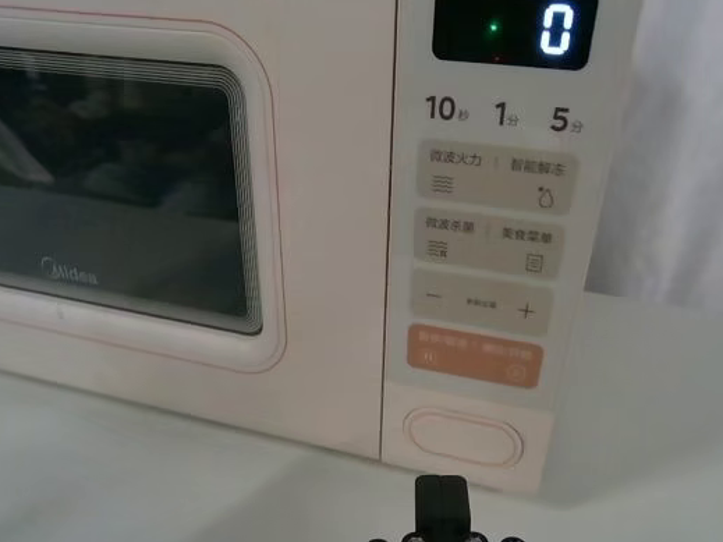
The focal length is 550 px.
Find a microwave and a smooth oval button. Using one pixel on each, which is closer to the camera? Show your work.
Microwave: at (284, 199), depth ≈ 22.9 cm
Smooth oval button: at (474, 439), depth ≈ 25.8 cm
Comparison: 22.9 < 25.8
Answer: microwave
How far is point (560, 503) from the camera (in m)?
0.282
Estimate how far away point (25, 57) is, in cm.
23.0
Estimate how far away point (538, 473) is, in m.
0.259
